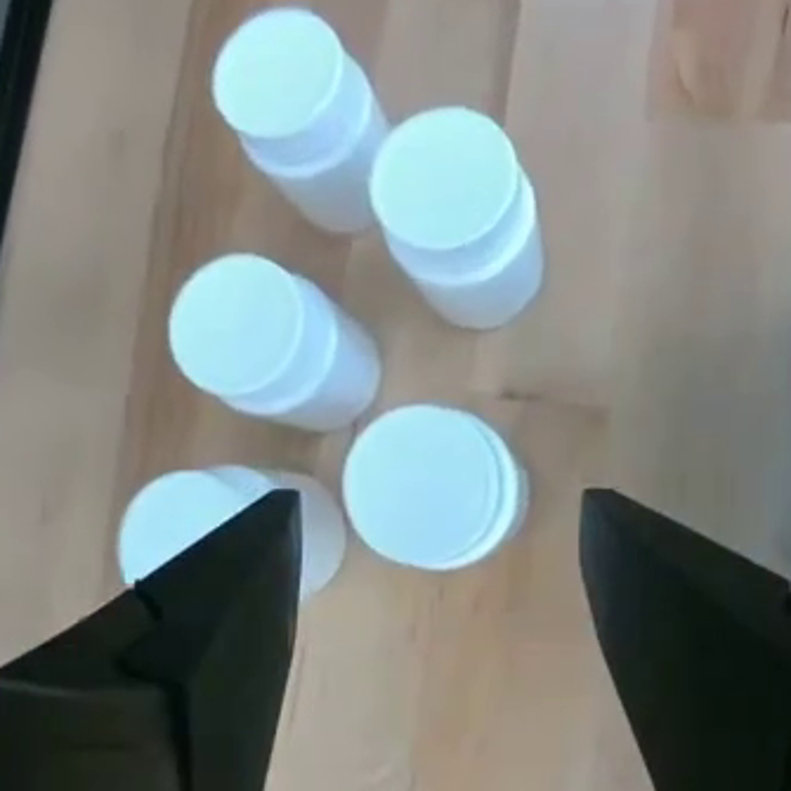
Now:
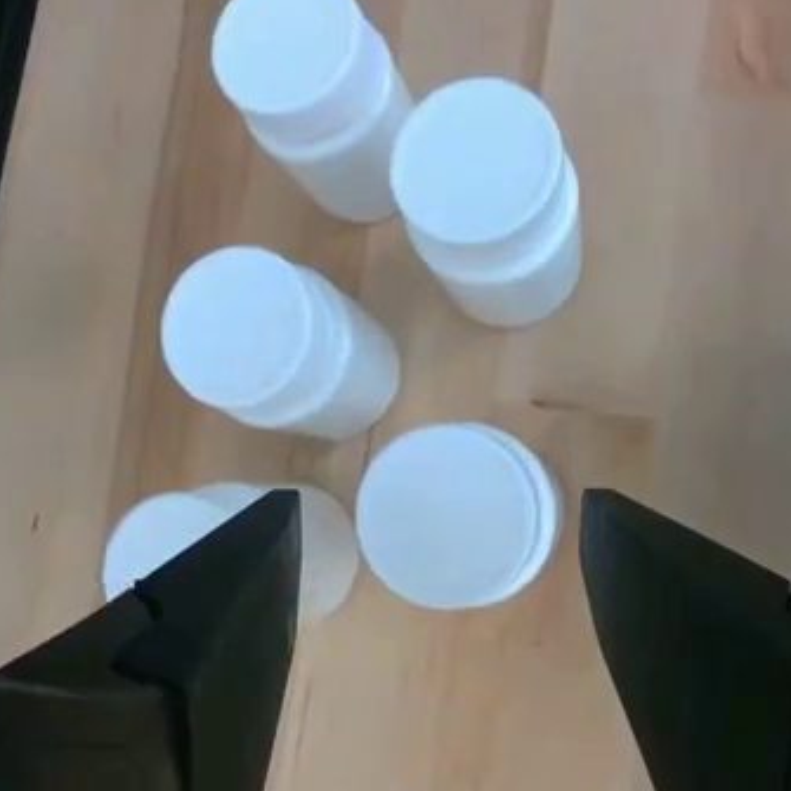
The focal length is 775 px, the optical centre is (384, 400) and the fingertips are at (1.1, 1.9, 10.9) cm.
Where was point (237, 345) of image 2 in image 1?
[237, 340]
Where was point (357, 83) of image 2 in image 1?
[340, 111]
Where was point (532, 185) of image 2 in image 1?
[494, 200]
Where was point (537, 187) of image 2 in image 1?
[498, 202]
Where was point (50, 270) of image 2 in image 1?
[60, 280]
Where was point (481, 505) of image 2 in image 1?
[454, 474]
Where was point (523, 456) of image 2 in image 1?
[491, 439]
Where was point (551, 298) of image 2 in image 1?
[515, 300]
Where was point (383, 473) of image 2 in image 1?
[369, 447]
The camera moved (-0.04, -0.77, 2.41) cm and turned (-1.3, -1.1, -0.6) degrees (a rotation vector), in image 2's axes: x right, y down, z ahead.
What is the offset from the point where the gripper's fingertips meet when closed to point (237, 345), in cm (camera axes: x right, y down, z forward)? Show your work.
In image 1: (237, 340)
Lens distortion: small
Without the rotation = (237, 340) rotated by (1.3, 1.1, 0.6) degrees = (253, 321)
Parallax in y = 321 - 345 = -24 px
Pixels from centre = 321 - 400 = -79 px
Depth = (focal length × move down - pixels from centre × move ahead) / parallax = (775 × (-0.77) - (-79) × 2.41) / (-24) = (-596.75 - (-190.39)) / (-24) = -406.36 / (-24) = 16.9 cm
Right of the camera = (x - centre x) × depth / focal length = (237 - 384) × 16.9 / 775 = -3.2 cm
Down from the camera = (y - centre y) × depth / focal length = (345 - 400) × 16.9 / 775 = -1.2 cm
Offset = (right, down, depth) - fingertips = (-3.2, -1.2, 16.9) - (1.1, 1.9, 10.9) = (-4.3, -3.1, 6.0) cm
Would the fingertips close on that exact spot? no
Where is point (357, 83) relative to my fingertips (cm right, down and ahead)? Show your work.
In image 1: (340, 111)
Lens distortion: small
Without the rotation = (340, 111) rotated by (1.3, 1.1, 0.6) degrees = (358, 91)
Parallax in y = 91 - 83 = 8 px, too small to triangulate
Depth by eye ≈ 17.8 cm
Right of the camera = (x - centre x) × depth / focal length = (357 - 384) × 17.8 / 775 = -0.6 cm
Down from the camera = (y - centre y) × depth / focal length = (83 - 400) × 17.8 / 775 = -7.3 cm
Offset = (right, down, depth) - fingertips = (-0.6, -7.3, 17.8) - (1.1, 1.9, 10.9) = (-1.7, -9.2, 6.9) cm
Would the fingertips close on that exact spot? no
